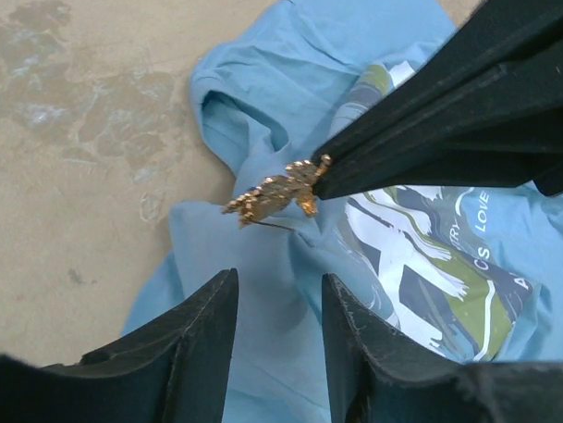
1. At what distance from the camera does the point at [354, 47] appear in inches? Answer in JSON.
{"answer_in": 14.8}
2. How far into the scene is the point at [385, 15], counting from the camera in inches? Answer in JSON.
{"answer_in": 16.2}
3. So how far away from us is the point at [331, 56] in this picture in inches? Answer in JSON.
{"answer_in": 14.2}
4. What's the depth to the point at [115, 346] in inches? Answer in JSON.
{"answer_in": 3.2}
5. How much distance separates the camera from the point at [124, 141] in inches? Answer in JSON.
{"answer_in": 10.8}
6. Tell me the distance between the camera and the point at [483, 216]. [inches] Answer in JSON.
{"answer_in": 14.8}
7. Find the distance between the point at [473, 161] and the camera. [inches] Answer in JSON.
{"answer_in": 5.1}
